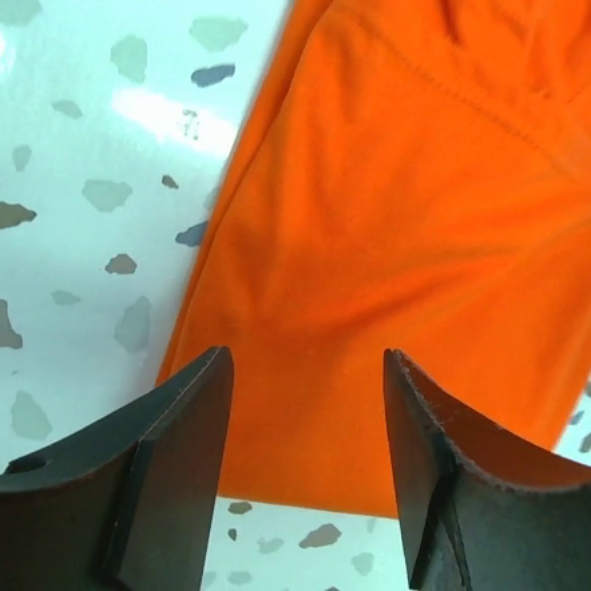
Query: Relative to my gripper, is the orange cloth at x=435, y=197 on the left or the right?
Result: I'd say right.
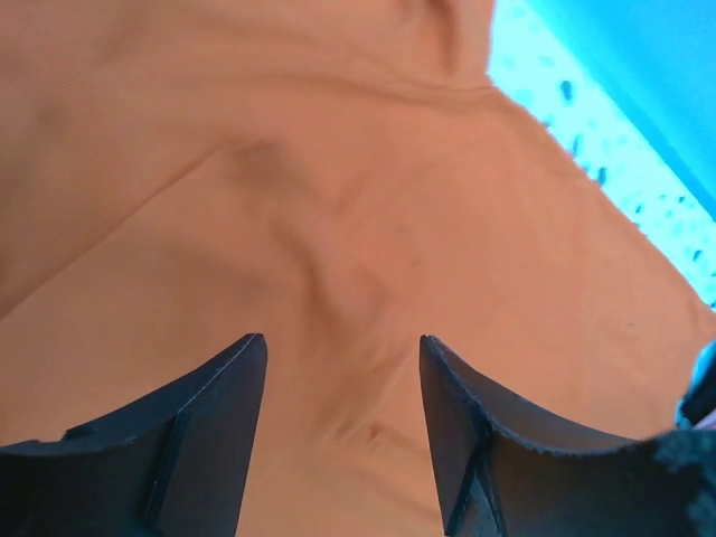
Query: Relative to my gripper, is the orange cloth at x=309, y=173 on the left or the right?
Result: I'd say left.
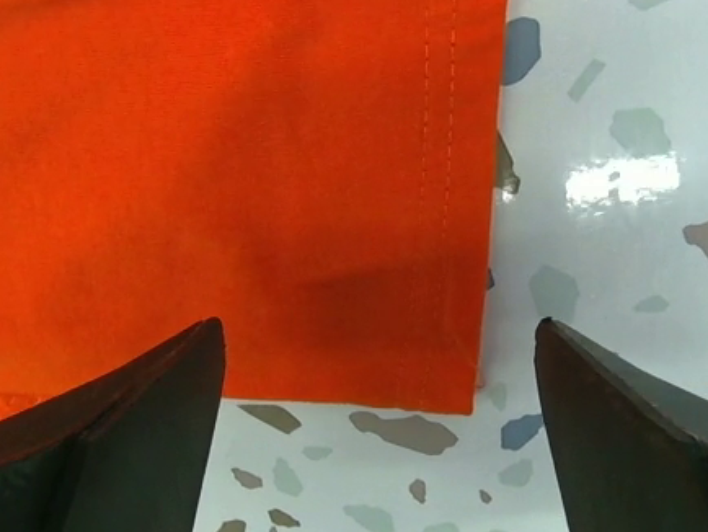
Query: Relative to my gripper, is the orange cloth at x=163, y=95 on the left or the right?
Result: I'd say left.
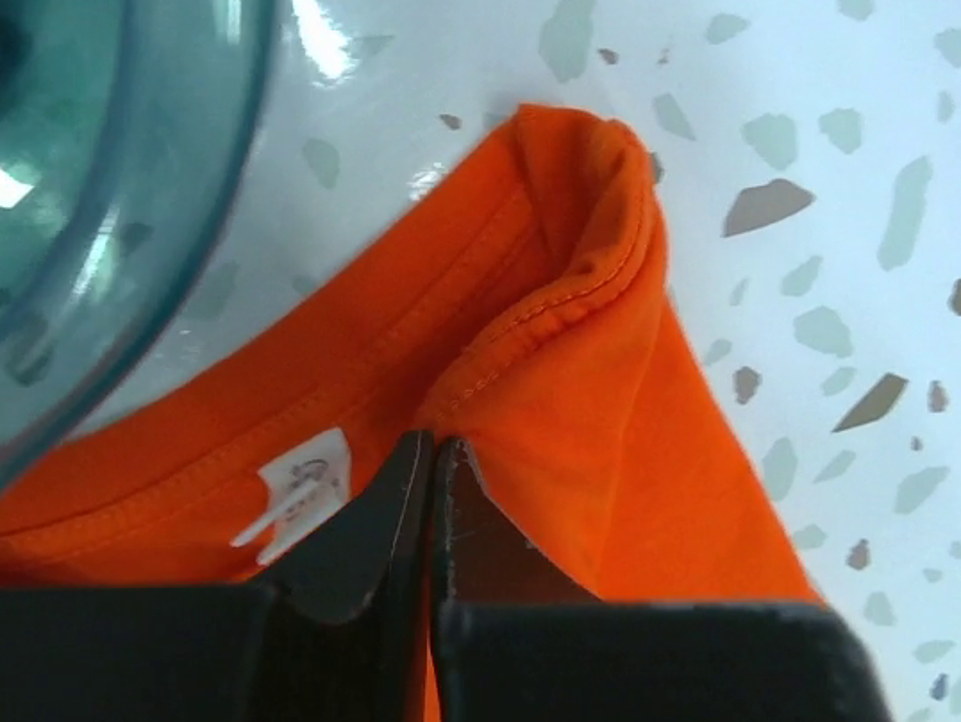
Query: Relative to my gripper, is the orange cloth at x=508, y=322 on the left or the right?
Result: I'd say right.
